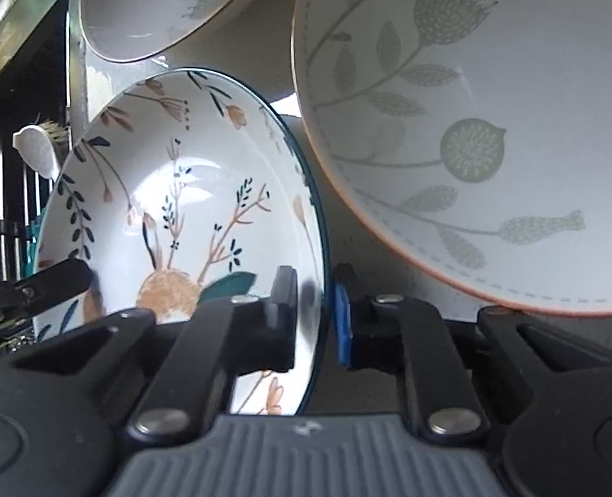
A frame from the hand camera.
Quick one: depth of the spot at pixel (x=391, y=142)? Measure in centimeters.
16.0 centimetres

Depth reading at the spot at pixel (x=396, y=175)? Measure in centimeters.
15.4 centimetres

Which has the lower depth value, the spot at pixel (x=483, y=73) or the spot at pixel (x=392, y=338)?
the spot at pixel (x=392, y=338)

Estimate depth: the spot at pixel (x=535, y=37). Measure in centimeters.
14.5 centimetres

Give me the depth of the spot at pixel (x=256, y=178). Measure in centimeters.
20.4 centimetres

